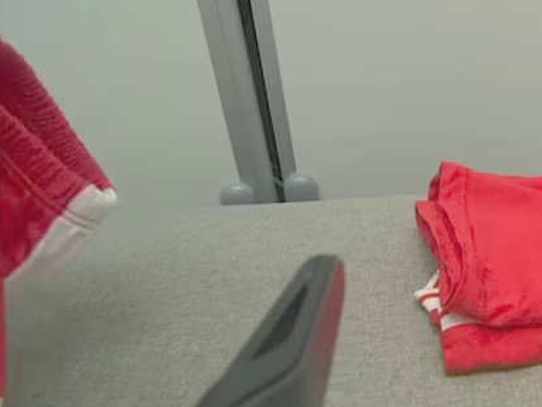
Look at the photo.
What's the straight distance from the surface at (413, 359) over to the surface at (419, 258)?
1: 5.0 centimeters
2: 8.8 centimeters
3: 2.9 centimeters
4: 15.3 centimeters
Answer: 2
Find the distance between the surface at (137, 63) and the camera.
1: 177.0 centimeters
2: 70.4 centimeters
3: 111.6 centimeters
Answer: 2
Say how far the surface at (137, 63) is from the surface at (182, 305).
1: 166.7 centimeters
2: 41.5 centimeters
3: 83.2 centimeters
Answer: 2
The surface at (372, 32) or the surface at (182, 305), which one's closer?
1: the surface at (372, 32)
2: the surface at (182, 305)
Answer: 2
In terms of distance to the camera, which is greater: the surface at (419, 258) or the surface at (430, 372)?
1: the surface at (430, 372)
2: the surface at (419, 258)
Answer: 2
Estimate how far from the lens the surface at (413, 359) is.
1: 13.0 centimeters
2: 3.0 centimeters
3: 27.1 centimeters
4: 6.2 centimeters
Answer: 3
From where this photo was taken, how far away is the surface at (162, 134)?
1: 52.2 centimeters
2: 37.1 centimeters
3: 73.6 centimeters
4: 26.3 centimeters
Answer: 3
